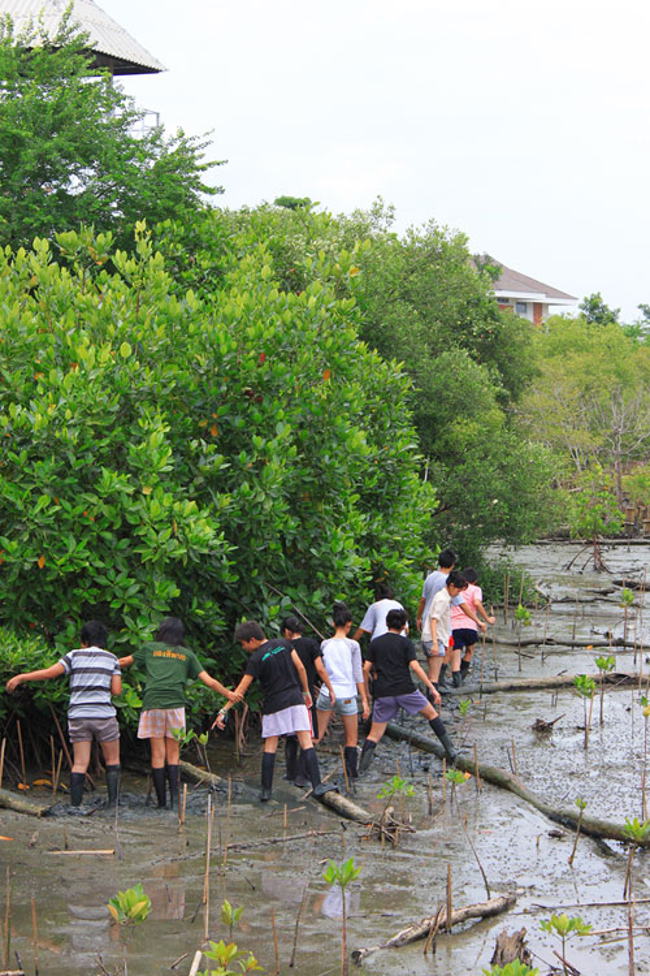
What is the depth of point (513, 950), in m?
11.562
